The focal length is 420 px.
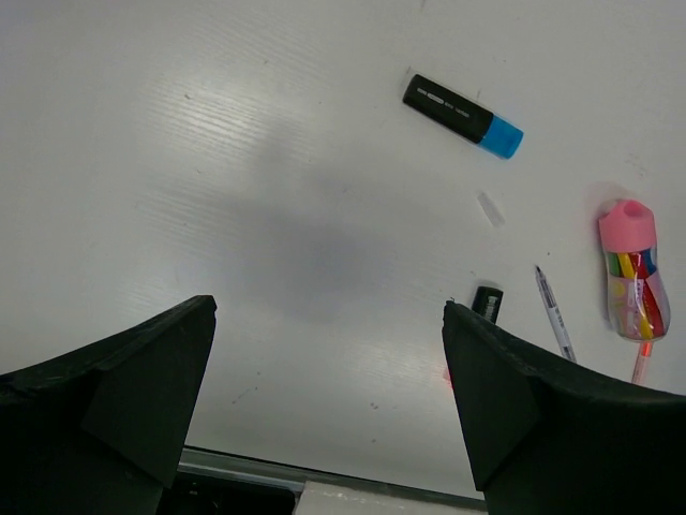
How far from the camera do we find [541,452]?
0.074m

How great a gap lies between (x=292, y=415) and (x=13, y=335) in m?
0.245

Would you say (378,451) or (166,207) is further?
(378,451)

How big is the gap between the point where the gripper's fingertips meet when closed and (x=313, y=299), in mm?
225

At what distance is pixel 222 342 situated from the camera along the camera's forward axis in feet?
1.213

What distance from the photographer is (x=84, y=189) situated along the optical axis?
12.58 inches

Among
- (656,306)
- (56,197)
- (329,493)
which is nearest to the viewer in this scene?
(56,197)

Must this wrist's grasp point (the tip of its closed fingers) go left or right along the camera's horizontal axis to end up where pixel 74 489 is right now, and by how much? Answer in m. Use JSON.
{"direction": "left", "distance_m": 0.043}

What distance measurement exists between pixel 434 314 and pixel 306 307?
121mm

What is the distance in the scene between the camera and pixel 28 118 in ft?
0.989

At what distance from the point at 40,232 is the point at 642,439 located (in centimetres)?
38.7

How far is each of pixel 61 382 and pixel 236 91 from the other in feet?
0.948

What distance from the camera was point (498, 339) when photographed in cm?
10.3

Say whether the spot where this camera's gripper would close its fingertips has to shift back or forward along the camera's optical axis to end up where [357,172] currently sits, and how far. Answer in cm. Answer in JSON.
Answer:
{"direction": "forward", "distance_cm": 20.0}

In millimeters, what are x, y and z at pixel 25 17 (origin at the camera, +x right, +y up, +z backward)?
(-217, 166, -286)

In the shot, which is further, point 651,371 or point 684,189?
point 651,371

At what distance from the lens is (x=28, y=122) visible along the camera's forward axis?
30.2 cm

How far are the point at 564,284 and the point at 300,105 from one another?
30.0 centimetres

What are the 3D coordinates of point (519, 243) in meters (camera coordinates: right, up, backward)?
(0.164, 0.017, -0.390)

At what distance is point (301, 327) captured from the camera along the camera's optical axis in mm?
378

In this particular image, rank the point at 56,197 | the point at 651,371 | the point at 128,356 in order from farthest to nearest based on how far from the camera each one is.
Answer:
the point at 651,371 > the point at 56,197 > the point at 128,356

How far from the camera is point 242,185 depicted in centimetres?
33.8

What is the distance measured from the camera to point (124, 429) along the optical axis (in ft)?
0.297

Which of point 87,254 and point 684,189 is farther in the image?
point 684,189

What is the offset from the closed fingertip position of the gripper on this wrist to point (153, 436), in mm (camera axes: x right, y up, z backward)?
(-41, -27, 45)

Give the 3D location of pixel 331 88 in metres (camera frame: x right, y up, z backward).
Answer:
(-0.009, 0.135, -0.329)

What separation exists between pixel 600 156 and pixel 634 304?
0.139 meters
